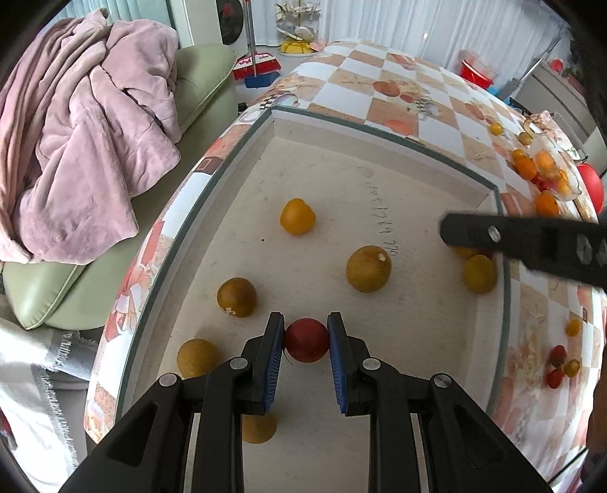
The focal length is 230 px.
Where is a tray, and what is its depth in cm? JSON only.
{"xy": [374, 187], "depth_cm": 17.4}
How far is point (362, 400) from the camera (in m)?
0.063
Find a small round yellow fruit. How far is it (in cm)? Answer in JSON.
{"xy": [479, 274], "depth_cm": 13.0}
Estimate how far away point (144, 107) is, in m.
0.283
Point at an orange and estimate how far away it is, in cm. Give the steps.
Position in the image: (298, 218)
Opposite edges: (284, 205), (309, 230)
Size in the image = sqrt((309 - 284)^2 + (230 - 205)^2) = 35 px
Actual size ≈ 2.2 cm
Distance = focal length * actual size / size in the image = 230 * 2.2 / 35 = 14.5 cm
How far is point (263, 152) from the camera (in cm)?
18.5
